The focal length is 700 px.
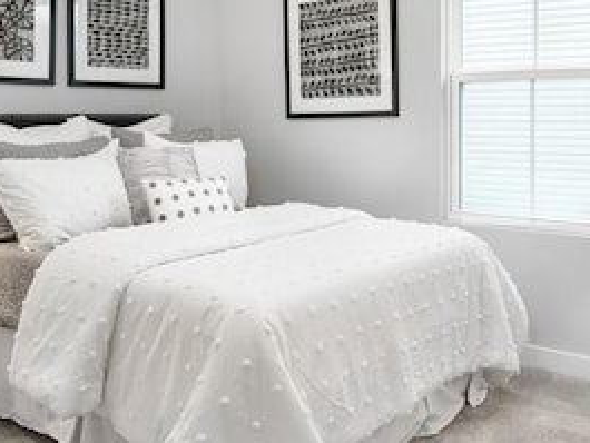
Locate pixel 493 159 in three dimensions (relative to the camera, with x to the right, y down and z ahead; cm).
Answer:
(100, -32, 344)

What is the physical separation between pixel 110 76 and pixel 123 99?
0.51 ft

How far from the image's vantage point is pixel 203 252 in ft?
8.15

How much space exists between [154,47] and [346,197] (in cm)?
144

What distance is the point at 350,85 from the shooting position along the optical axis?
3855mm

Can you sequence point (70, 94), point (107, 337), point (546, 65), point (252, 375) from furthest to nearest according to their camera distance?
point (70, 94)
point (546, 65)
point (107, 337)
point (252, 375)

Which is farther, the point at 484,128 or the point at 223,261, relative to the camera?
the point at 484,128

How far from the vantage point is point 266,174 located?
14.3 ft

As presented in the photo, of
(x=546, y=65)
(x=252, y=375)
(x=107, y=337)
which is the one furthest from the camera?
(x=546, y=65)

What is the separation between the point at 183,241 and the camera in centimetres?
260

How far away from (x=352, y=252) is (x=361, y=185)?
4.84 feet

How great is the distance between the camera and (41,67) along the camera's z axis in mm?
3626

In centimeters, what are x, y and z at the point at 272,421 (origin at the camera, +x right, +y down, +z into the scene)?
(-5, 50, 186)

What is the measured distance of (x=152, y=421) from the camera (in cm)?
213

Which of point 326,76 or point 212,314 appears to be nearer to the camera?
point 212,314

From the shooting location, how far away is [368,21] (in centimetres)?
371

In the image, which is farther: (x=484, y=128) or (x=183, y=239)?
(x=484, y=128)

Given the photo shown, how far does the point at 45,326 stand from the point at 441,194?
6.52ft

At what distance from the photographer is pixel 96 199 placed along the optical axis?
2995mm

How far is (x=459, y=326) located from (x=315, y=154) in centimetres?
171

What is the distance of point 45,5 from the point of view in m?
3.59

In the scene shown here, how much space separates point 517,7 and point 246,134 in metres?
1.90

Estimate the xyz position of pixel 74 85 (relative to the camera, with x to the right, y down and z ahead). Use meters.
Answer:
(-1.17, -0.74, 3.78)
